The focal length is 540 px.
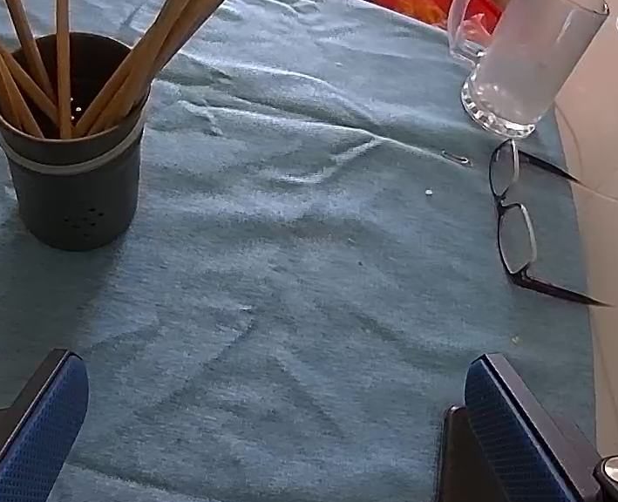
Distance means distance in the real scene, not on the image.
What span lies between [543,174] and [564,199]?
0.095 ft

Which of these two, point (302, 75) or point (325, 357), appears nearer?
point (325, 357)

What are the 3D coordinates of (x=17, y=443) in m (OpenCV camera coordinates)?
(-0.051, 0.035, 0.081)

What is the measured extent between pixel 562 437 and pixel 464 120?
40.9cm

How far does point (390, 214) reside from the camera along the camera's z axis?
37.1 cm

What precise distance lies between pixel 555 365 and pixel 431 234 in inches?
5.08

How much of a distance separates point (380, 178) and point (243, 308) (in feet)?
0.49

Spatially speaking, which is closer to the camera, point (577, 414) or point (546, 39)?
point (577, 414)

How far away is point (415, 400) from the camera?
0.30 meters

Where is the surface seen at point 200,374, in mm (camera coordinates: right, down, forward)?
(-57, 66, 277)

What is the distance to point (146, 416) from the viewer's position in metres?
0.26

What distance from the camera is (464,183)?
1.345ft

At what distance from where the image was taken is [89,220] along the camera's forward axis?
273 millimetres

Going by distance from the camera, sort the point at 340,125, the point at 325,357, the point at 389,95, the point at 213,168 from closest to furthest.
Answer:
the point at 325,357 < the point at 213,168 < the point at 340,125 < the point at 389,95

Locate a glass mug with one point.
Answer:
(531,43)

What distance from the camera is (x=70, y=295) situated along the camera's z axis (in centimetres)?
27.7

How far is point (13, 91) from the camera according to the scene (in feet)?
0.72

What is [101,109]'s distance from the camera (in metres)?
0.24
